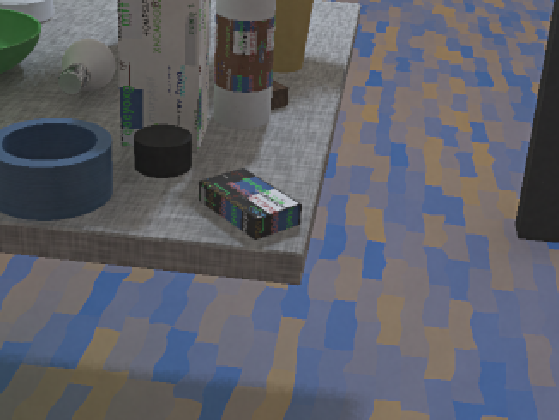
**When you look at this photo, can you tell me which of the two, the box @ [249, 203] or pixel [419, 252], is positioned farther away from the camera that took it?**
pixel [419, 252]

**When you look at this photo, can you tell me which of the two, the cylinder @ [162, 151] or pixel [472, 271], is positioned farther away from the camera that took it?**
pixel [472, 271]

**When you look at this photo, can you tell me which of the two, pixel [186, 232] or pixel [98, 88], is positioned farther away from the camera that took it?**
pixel [98, 88]

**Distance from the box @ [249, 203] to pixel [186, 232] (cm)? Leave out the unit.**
5.6

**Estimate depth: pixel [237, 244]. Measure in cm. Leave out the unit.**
71.9

